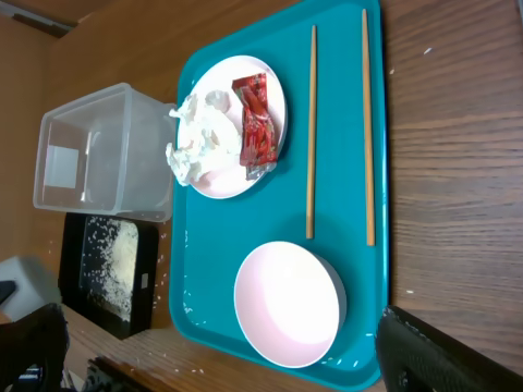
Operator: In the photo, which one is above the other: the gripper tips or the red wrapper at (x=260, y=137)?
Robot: The red wrapper at (x=260, y=137)
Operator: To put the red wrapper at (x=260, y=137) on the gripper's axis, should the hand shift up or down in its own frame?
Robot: Down
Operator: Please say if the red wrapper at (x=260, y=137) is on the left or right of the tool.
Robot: Right
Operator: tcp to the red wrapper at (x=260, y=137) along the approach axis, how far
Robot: 32.7 centimeters
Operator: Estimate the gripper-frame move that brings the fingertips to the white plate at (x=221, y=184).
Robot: Left by 0.1 centimeters, down by 11.3 centimeters and forward by 36.4 centimeters
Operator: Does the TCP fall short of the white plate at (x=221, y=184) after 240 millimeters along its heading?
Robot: Yep
